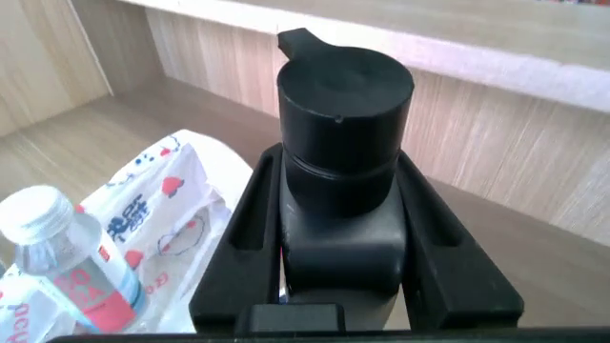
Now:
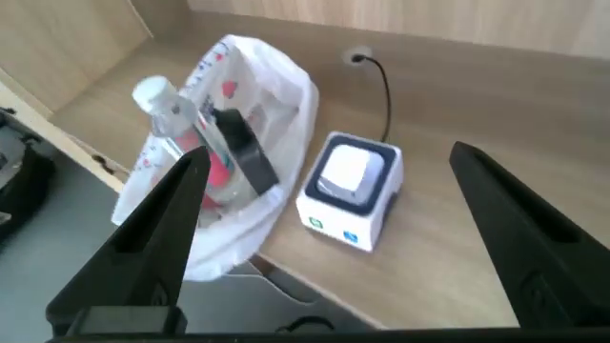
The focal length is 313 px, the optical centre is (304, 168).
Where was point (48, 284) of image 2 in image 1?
out of view
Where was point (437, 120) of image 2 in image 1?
hidden
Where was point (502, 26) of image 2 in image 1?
[486, 177]
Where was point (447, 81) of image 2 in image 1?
hidden
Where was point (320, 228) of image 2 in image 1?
out of view
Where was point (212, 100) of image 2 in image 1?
[143, 200]
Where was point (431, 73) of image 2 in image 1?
hidden
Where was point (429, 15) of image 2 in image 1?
[411, 147]
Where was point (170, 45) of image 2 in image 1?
[128, 107]
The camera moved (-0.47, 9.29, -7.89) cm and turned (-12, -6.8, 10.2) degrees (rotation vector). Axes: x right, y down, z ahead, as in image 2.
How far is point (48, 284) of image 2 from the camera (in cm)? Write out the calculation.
Same point in image 1: out of view, so can't triangulate
Estimated depth ≈ 130.9 cm
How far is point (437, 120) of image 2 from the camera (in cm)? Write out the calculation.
Same point in image 1: hidden, so can't triangulate
Estimated depth ≈ 45.8 cm
